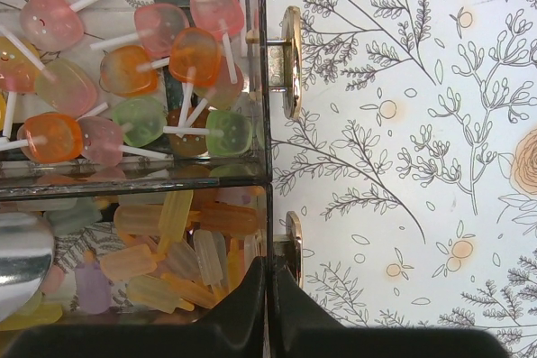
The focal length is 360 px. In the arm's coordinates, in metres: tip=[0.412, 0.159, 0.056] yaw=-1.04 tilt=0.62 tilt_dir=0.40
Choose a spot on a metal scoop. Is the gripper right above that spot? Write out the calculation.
Metal scoop: pixel (19, 241)
Going straight down, the gripper lands at: (266, 247)
Gap right in the picture: about -0.111 m
Gap up in the picture: about 0.007 m
Picture right, in the arm's axes = (cos(yaw), sin(yaw)) = (cos(-1.04), sin(-1.04)) = (0.506, -0.862)
Picture up, in the arm's axes = (-sin(yaw), cos(yaw)) = (0.862, 0.506)
Move = gap right * picture right + gap up * picture up = -0.111 * (0.506, -0.862) + 0.007 * (0.862, 0.506) = (-0.050, 0.099) m
Goal = tip + move = (0.412, 0.159) + (-0.050, 0.099) = (0.362, 0.258) m
Distance to move = sqrt((-0.050)^2 + 0.099^2) = 0.111 m
Lined up (within 0.02 m)? 0.111 >= 0.02, so no
